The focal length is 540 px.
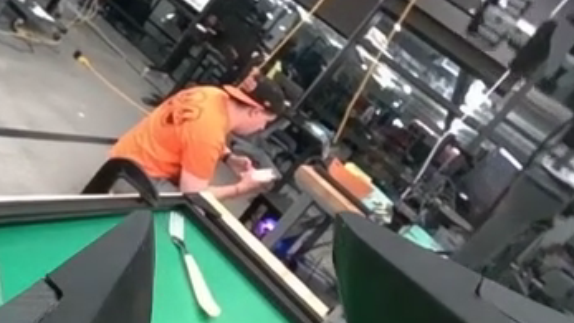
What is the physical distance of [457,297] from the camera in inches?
2.93

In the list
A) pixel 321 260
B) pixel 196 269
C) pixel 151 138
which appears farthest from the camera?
pixel 321 260

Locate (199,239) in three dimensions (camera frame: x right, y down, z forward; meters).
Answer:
(-0.134, 0.117, 0.802)

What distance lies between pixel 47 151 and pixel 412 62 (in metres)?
3.412

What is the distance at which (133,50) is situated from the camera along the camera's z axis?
535.3 cm

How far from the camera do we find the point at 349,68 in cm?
496.5

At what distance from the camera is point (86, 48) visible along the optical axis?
4.661 metres

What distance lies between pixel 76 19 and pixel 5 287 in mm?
5206

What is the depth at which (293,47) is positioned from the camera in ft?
16.228

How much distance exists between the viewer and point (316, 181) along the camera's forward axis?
7.045ft

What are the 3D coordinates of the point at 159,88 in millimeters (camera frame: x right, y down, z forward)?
(-1286, -731, 5237)

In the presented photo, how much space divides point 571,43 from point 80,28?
5242mm

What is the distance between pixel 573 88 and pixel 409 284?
46.8 cm

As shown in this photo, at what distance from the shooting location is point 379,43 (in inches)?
195.88

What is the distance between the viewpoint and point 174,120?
228.0 centimetres

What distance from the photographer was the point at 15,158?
227.9cm

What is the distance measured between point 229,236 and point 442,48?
174.28 inches

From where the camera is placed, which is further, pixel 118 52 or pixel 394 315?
pixel 118 52

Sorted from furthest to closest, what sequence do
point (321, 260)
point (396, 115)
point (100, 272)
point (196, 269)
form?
point (396, 115)
point (321, 260)
point (196, 269)
point (100, 272)

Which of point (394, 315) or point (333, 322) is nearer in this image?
point (394, 315)

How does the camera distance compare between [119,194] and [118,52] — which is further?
[118,52]

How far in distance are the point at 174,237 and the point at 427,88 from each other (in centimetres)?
445.6

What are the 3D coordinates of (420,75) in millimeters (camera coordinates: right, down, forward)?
(1143, -760, 4931)
